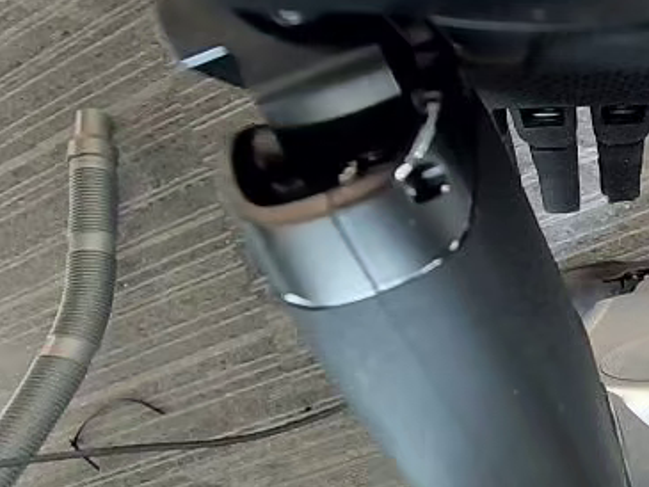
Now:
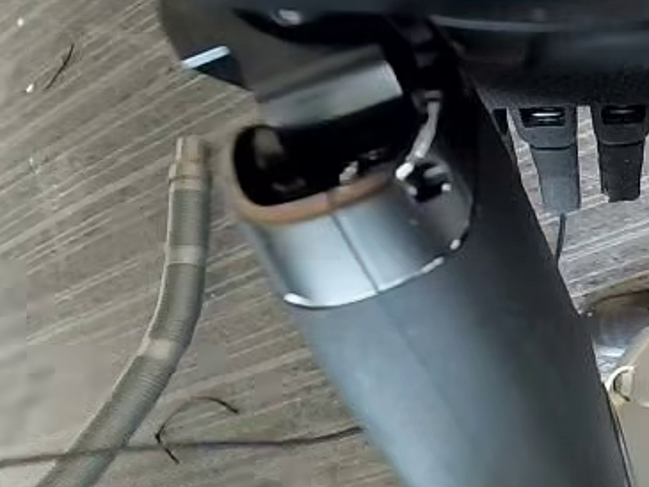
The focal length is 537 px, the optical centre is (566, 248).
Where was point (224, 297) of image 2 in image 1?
[139, 287]
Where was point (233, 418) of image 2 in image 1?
[159, 419]
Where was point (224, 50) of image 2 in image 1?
on the gripper
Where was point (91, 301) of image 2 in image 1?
out of view
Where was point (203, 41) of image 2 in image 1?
on the gripper
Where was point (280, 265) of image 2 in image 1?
on the gripper
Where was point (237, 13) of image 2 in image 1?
on the gripper
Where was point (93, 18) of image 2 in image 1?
out of view
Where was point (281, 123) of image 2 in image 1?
on the gripper
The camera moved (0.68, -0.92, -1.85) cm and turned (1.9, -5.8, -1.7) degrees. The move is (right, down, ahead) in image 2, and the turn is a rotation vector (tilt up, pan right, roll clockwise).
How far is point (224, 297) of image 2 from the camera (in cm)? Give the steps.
In image 1: (139, 287)
Lens distortion: small
Without the rotation = (139, 287) rotated by (-1.9, 5.8, 1.7) degrees = (219, 291)
Disparity in y = 291 - 297 = -6 px, too small to triangulate
Depth ≈ 67.6 cm
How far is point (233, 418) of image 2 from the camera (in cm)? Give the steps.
In image 1: (159, 419)
Lens distortion: small
Without the rotation = (159, 419) rotated by (-1.9, 5.8, 1.7) degrees = (230, 416)
Disparity in x = 230 - 233 = -3 px, too small to triangulate
Depth ≈ 68.7 cm
